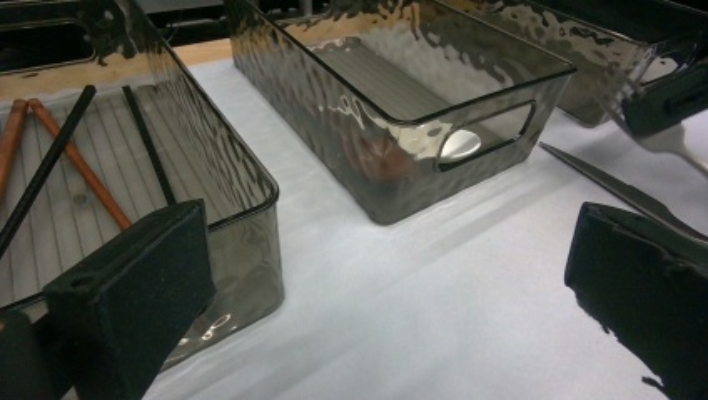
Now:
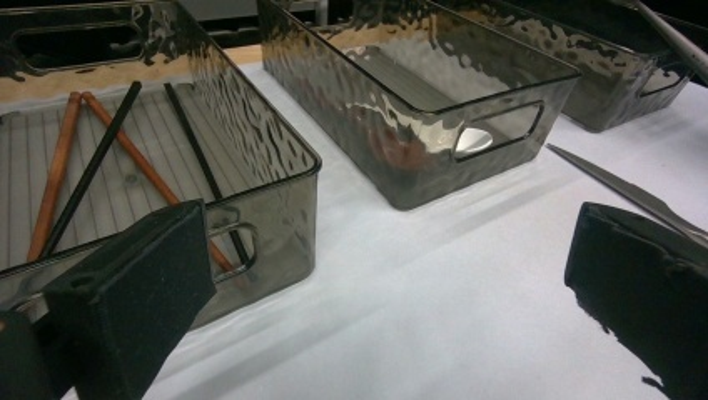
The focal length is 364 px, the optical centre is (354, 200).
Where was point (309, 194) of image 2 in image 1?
[270, 225]
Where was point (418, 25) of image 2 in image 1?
[400, 15]
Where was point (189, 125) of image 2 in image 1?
[148, 134]
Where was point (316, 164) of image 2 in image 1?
[273, 193]
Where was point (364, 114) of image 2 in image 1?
[338, 119]
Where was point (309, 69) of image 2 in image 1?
[279, 67]
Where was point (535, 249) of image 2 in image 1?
[528, 264]
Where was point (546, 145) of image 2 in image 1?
[539, 144]
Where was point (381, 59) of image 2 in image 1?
[362, 51]
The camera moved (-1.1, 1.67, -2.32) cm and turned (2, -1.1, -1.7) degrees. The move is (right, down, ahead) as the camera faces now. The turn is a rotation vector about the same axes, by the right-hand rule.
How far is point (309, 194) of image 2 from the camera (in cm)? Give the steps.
In image 1: (270, 225)
Lens distortion: small
With the camera's turn undone = (270, 225) rotated by (-2, 1.1, 1.7) degrees = (276, 235)
Disparity in y = 235 - 194 = 41 px
Pixels from centre = 235 - 200 = 35 px
Depth = (focal length · move down - pixels from centre · move ahead) / disparity = (364 · 1.67 - 35 · (-2.32)) / 41 = (607.88 - (-81.2)) / 41 = 689.08 / 41 = 16.8 cm
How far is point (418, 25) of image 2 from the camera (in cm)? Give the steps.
In image 1: (400, 15)
Lens distortion: small
With the camera's turn undone = (400, 15) rotated by (-2, 1.1, 1.7) degrees = (411, 32)
Disparity in x = 411 - 418 = -7 px, too small to triangulate
Estimated depth ≈ 38.2 cm
